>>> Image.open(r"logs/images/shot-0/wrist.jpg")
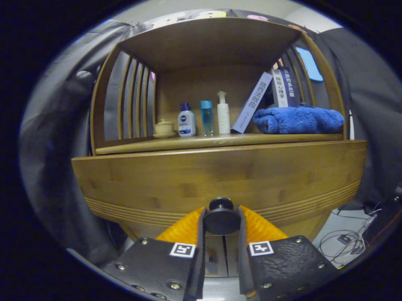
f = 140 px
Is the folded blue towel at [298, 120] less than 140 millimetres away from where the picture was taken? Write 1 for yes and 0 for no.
0

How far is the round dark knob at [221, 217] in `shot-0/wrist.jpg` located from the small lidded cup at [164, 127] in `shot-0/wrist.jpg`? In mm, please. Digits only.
428

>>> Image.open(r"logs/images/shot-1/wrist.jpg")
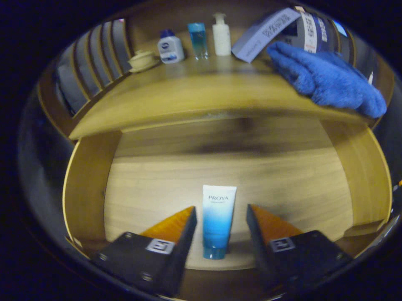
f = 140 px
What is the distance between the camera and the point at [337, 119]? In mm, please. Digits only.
103

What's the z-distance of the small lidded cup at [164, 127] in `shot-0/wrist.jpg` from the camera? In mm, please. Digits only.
479

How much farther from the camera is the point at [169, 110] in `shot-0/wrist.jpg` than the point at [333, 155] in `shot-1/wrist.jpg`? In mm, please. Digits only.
370

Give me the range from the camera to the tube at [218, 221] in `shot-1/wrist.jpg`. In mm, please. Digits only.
162

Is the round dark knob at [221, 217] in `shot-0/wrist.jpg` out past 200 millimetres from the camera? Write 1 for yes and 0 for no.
0

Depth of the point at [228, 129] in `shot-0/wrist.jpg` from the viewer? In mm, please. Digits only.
494

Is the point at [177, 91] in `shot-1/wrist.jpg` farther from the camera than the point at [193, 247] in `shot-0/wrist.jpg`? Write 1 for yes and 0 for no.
1

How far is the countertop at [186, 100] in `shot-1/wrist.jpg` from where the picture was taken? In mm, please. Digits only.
148

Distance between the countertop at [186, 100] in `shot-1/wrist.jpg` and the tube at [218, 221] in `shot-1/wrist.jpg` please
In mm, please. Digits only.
182

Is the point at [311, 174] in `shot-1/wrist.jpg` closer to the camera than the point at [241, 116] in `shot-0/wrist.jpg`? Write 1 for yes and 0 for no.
1

